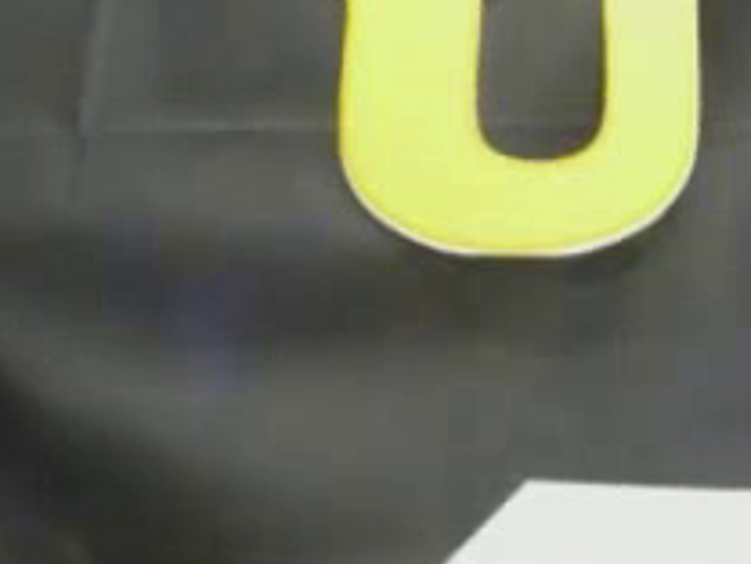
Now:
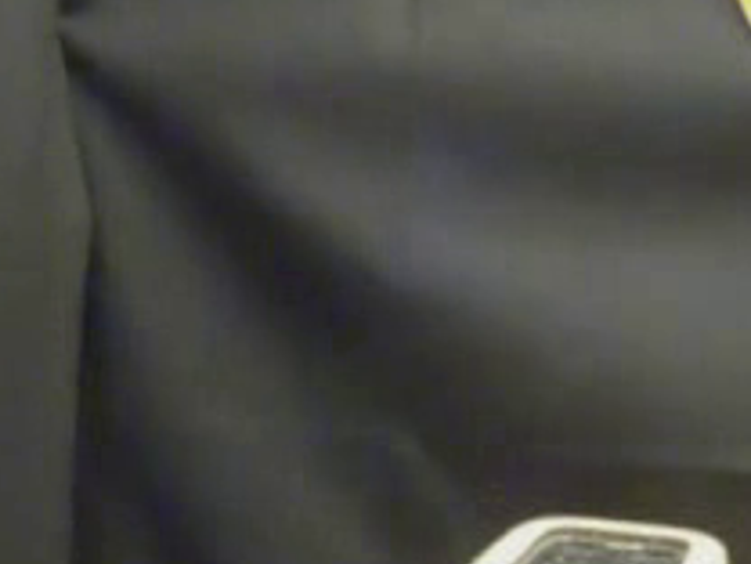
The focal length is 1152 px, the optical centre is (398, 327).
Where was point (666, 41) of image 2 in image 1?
[283, 203]
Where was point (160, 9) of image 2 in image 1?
out of view
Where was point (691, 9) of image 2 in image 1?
[306, 174]
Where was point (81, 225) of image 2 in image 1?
out of view
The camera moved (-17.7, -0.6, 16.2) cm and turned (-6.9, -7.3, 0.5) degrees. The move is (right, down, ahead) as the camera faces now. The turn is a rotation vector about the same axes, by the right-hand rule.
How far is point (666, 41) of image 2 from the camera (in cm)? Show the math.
Same point in image 1: (283, 203)
Lens distortion: too large to triangulate
Depth: about 81.2 cm
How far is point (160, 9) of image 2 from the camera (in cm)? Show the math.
Same point in image 1: out of view, so can't triangulate
Depth: about 90.2 cm
